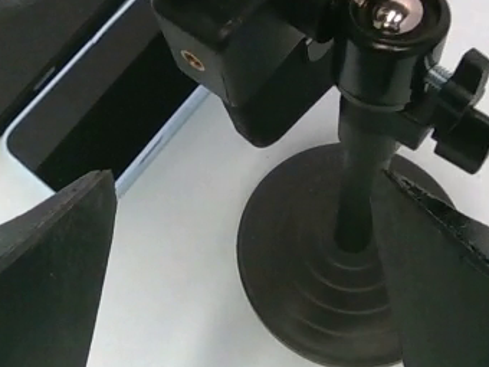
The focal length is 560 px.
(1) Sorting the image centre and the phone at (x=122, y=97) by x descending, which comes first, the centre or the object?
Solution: the centre
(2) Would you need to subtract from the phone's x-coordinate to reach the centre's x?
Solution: no
